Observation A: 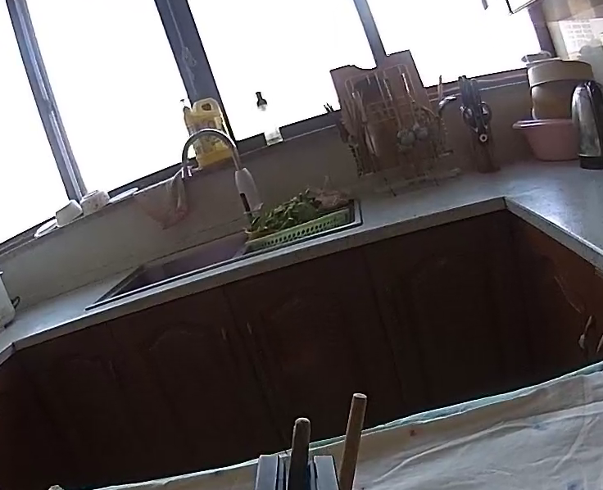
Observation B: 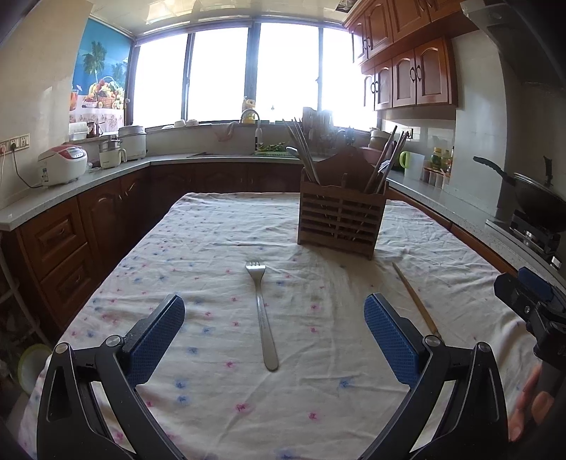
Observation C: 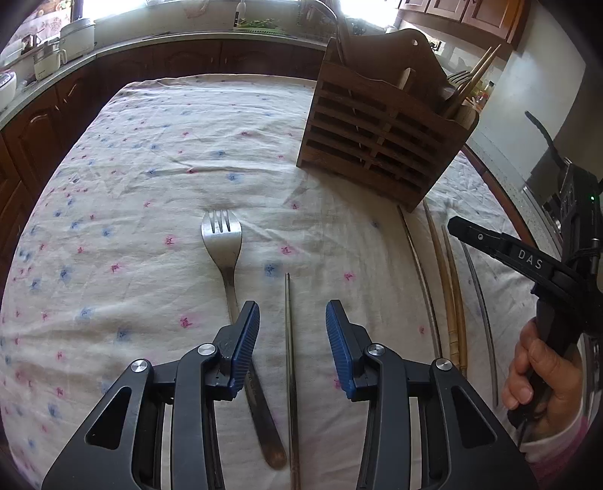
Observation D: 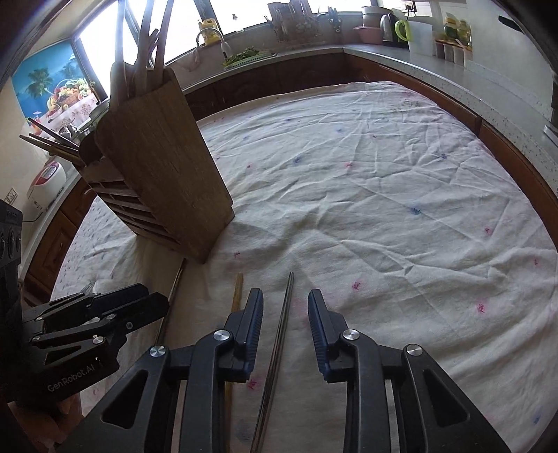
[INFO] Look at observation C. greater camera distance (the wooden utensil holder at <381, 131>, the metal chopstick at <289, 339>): The wooden utensil holder
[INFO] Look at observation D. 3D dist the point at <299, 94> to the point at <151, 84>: 0.3 meters
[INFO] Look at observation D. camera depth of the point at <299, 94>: 0.4 meters
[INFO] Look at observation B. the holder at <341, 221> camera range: 0.4 meters
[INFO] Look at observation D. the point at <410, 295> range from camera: 0.1 meters
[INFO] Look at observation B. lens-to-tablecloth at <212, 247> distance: 0.4 meters
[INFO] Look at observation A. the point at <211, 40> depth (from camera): 1.8 meters
